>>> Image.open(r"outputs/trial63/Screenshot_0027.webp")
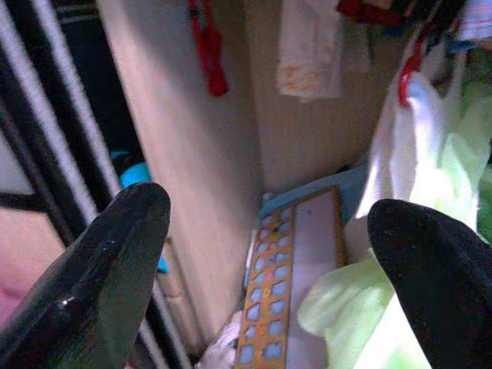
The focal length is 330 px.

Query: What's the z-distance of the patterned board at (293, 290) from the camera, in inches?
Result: 22.6 inches.
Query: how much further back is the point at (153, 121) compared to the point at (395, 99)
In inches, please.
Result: 5.3 inches.
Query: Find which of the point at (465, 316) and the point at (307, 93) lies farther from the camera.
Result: The point at (307, 93).
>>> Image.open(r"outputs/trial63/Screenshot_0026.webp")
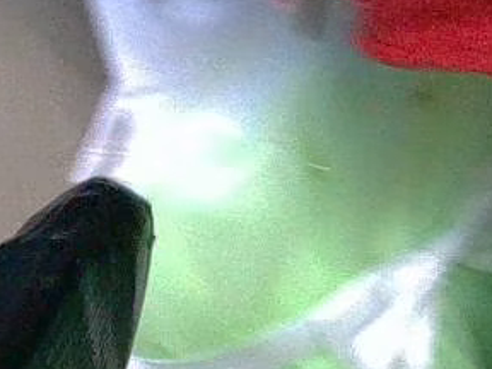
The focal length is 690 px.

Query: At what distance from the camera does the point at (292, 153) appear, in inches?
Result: 11.0 inches.
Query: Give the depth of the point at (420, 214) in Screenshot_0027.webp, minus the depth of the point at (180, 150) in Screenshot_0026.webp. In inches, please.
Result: -7.6 inches.
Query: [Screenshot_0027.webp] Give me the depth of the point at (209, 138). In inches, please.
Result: 20.2 inches.
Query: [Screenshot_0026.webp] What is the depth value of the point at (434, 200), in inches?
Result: 12.8 inches.
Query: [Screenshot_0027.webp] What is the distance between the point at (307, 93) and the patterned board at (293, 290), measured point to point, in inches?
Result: 13.3 inches.
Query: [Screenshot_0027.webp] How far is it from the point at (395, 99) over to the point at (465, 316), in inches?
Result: 9.3 inches.
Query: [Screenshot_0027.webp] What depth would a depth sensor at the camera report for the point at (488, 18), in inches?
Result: 7.3 inches.
